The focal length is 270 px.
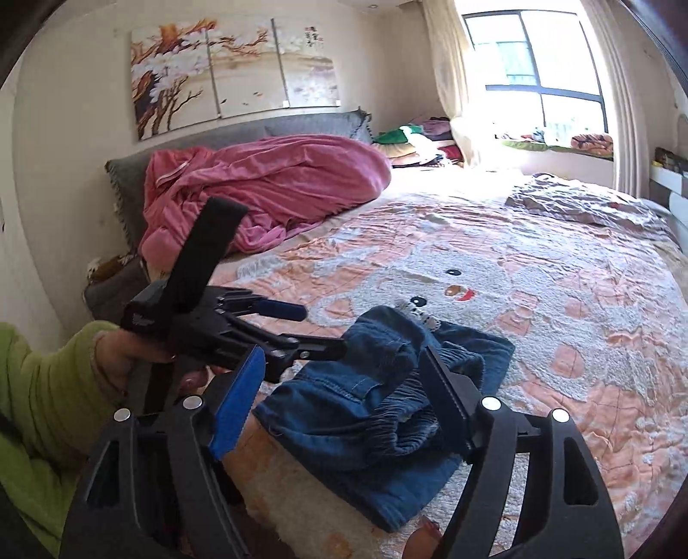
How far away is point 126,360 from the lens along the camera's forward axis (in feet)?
0.456

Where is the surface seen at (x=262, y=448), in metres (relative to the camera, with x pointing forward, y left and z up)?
(0.217, 0.079, -0.165)

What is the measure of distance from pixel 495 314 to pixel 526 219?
0.504 meters

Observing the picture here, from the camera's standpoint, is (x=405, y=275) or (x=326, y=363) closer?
(x=326, y=363)

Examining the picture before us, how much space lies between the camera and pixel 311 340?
18.5 centimetres

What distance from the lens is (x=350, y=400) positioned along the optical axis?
202 mm

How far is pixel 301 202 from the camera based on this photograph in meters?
0.895

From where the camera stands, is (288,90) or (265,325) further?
(288,90)

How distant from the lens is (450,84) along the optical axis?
2015 mm

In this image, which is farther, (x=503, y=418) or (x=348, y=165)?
(x=348, y=165)

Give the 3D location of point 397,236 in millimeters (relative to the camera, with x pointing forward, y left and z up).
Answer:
(669, -146, 121)

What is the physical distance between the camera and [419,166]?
2.029m

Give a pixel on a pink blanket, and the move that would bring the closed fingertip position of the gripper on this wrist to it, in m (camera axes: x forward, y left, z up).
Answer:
(267, 184), offset (0.714, 0.257, 0.375)

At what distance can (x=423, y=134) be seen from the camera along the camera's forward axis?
82.76 inches

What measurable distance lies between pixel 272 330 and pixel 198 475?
14.23 inches

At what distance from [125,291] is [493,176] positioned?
218.5 cm

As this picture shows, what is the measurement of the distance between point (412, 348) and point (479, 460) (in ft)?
0.637

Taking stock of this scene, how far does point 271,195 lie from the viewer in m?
0.845
